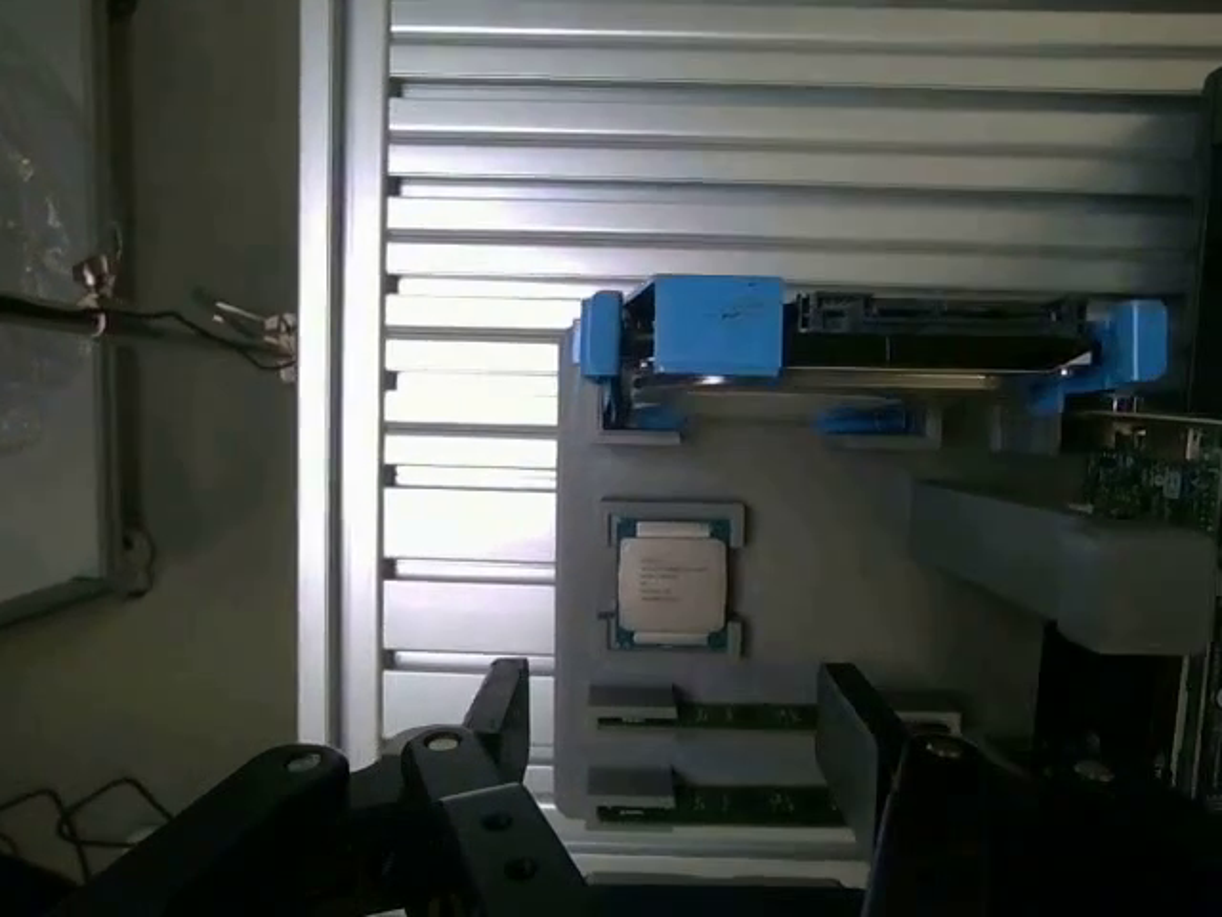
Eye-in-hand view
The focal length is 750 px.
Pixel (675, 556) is 1.9 cm above the work surface.
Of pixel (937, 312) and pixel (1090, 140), pixel (1090, 140) is lower.
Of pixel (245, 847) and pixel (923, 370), pixel (923, 370) is lower.
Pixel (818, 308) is 15.5 cm above the work surface.
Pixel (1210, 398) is 2.2 cm above the work surface.
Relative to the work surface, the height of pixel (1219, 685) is 7.9 cm.
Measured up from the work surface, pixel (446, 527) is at 0.0 cm.
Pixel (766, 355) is 16.3 cm above the work surface.
